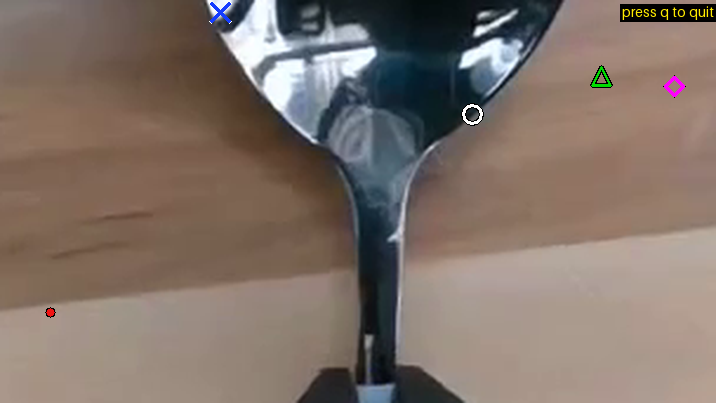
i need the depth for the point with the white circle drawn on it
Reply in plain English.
The depth is 92 millimeters.
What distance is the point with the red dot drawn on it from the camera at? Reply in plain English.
It's 95 millimeters away.
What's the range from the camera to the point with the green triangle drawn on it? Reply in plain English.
Approximately 98 millimeters.
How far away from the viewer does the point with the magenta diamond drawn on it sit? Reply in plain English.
100 millimeters, roughly.
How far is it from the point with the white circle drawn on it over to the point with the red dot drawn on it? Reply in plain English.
59 millimeters
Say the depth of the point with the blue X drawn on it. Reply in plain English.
Depth: 84 millimeters.
